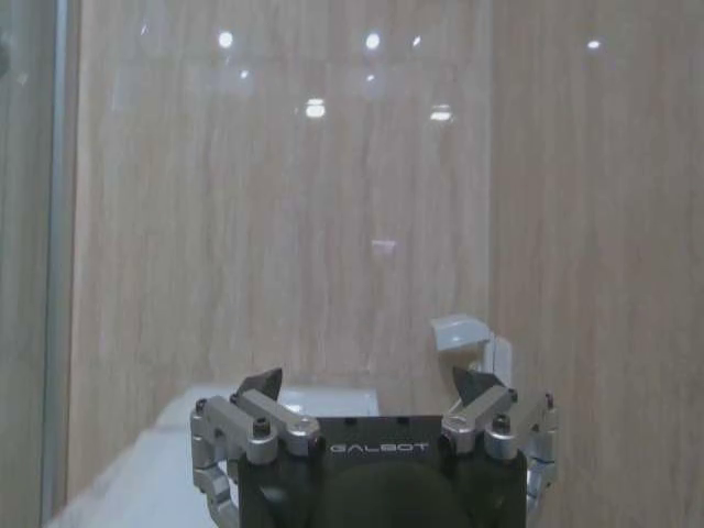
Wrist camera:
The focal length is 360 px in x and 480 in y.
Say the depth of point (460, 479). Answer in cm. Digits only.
11.4
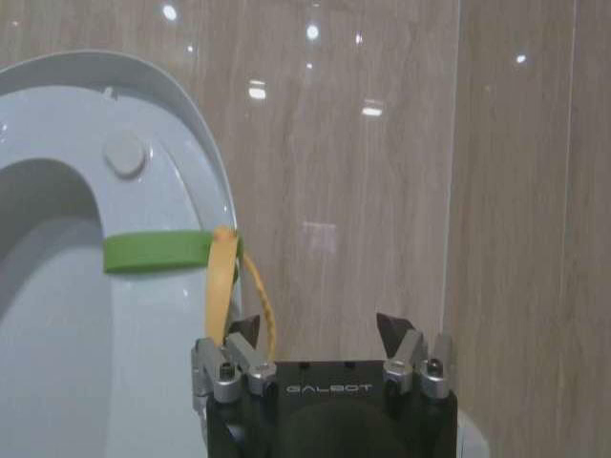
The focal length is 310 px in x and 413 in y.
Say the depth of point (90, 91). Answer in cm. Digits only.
29.9
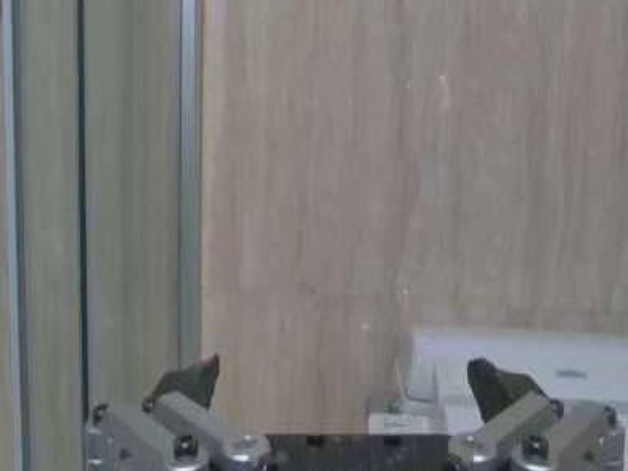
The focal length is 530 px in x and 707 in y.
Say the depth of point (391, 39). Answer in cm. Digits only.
92.5
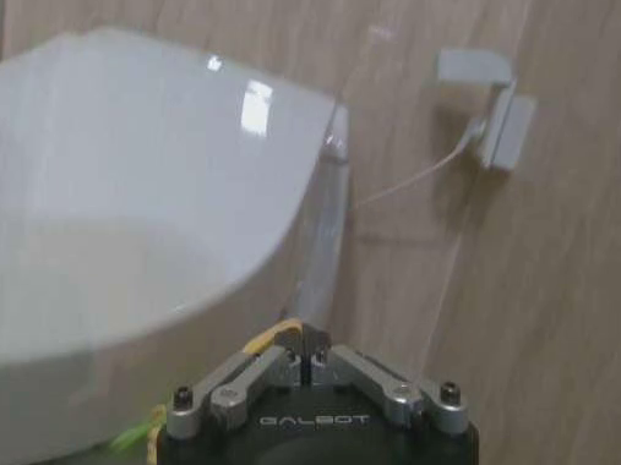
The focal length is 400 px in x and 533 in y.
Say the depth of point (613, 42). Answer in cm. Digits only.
47.4
